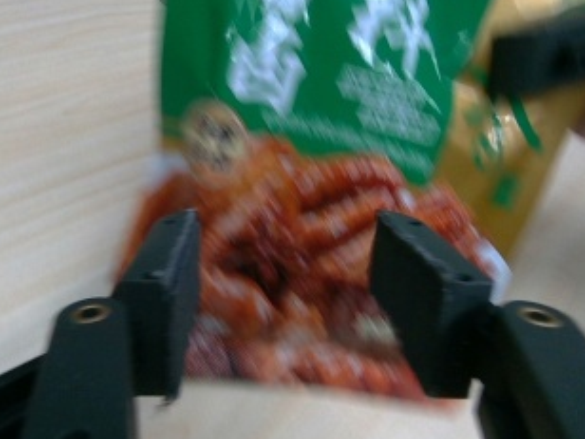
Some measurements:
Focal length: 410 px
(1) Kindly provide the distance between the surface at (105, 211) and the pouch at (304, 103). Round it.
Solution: 12 cm
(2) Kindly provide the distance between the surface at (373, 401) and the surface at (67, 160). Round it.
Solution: 20 cm
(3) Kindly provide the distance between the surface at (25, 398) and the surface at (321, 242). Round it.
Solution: 12 cm
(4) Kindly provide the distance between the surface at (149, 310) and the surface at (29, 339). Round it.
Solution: 12 cm
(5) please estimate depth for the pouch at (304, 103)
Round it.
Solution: 15 cm
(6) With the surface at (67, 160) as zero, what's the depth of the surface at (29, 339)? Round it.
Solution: -6 cm
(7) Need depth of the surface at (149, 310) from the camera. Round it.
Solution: 7 cm
